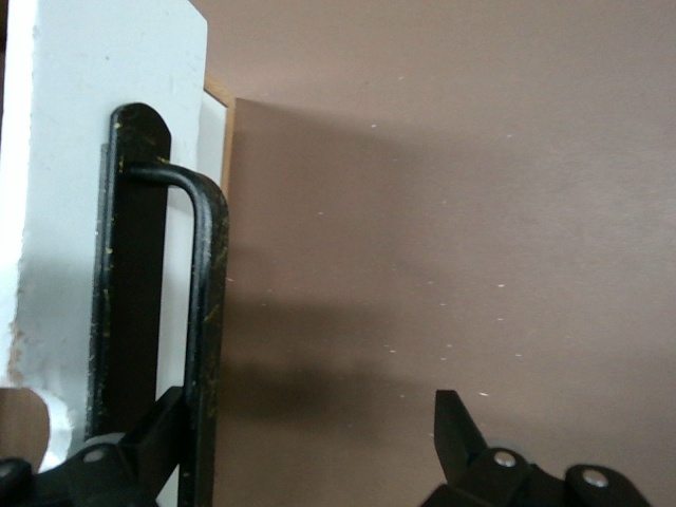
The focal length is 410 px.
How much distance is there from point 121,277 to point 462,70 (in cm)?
24.2

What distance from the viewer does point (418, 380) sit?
27.2 centimetres

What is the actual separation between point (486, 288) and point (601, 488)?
0.580ft

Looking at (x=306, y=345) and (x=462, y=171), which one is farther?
(x=306, y=345)

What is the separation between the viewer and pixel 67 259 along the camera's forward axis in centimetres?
12.7

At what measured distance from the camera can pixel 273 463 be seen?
29.2 cm

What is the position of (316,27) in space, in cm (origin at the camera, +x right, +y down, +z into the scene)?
(-1.8, -16.6, 29.4)

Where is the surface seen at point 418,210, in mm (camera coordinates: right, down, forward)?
(52, -32, 274)

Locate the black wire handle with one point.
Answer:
[205,317]

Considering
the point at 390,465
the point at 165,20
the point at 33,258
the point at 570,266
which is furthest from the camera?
the point at 390,465

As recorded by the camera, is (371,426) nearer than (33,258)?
No

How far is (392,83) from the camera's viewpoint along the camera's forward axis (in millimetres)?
281

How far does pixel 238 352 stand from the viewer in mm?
300

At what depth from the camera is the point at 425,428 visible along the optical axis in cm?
27.0

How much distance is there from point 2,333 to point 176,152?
0.087m

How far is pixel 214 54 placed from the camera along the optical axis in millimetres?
311

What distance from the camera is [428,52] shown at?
0.904 ft

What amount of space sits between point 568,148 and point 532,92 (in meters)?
0.043
